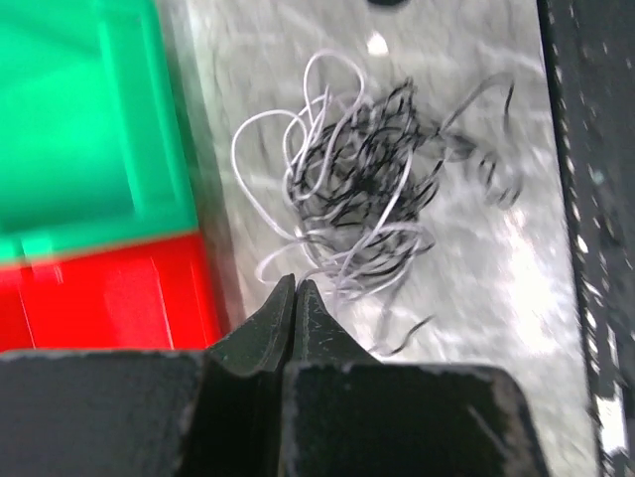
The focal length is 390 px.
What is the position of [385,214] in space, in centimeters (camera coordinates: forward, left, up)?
(20.7, -3.7, 1.4)

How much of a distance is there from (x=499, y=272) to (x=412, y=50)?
120mm

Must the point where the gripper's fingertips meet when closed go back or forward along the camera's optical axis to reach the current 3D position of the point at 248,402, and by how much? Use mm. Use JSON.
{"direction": "back", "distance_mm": 102}

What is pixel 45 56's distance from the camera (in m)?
0.22

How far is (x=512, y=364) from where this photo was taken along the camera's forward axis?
0.668ft

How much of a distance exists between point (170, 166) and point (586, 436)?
0.841ft

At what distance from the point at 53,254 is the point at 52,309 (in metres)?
0.13

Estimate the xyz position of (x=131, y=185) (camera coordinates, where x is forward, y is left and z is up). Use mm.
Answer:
(189, 90, 27)

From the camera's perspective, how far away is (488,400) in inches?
1.26

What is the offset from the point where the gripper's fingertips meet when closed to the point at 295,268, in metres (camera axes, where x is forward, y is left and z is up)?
(0.076, 0.006, 0.002)

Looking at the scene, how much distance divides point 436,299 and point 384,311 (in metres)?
0.03

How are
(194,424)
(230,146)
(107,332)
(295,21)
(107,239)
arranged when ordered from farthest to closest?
(107,332)
(230,146)
(295,21)
(107,239)
(194,424)

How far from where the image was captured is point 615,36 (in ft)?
0.55

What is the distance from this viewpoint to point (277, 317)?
0.333ft

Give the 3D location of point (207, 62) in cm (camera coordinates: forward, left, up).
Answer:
(21.7, 6.1, 10.1)

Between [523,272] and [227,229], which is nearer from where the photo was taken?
[523,272]

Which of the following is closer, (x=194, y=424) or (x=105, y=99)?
(x=194, y=424)

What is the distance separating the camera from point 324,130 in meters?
0.21

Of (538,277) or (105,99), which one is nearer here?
(538,277)

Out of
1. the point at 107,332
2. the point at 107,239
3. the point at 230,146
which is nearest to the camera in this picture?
the point at 107,239

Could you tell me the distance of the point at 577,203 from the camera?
0.18 meters

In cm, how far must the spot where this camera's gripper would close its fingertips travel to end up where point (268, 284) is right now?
8.5

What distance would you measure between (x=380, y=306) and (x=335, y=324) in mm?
123

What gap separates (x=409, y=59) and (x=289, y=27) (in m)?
0.07

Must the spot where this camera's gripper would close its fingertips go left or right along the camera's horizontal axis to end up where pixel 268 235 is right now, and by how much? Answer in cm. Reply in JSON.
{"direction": "left", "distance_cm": 2.2}

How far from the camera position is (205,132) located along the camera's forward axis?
0.23 metres

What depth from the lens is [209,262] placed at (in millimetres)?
238
